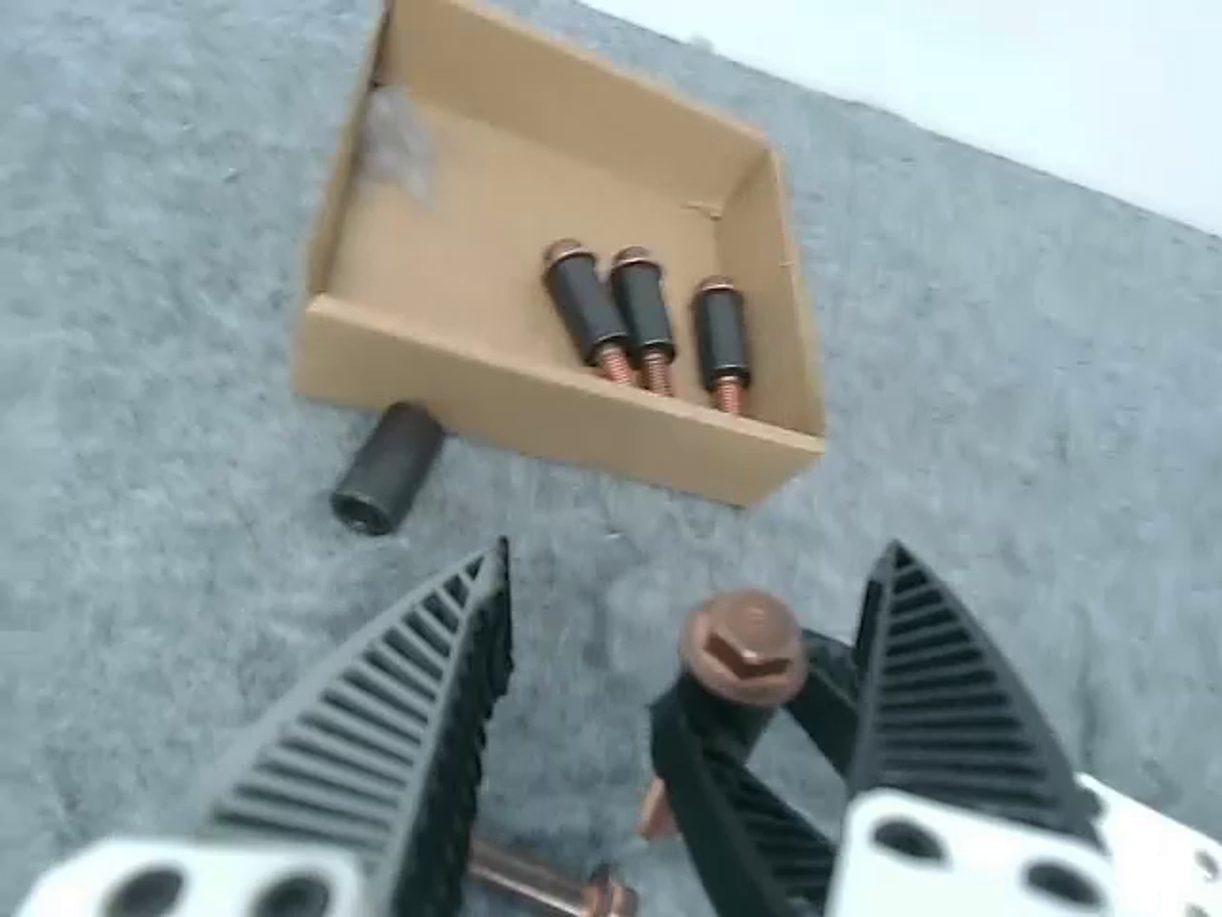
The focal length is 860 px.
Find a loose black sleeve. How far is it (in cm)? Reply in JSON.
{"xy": [386, 465], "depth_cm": 22.8}
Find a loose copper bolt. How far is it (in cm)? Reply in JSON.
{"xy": [556, 887], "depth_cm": 19.5}
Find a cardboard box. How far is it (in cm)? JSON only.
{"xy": [537, 405], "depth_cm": 24.5}
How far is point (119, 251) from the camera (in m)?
0.24
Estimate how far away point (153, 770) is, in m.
0.18
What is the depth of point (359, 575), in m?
0.22
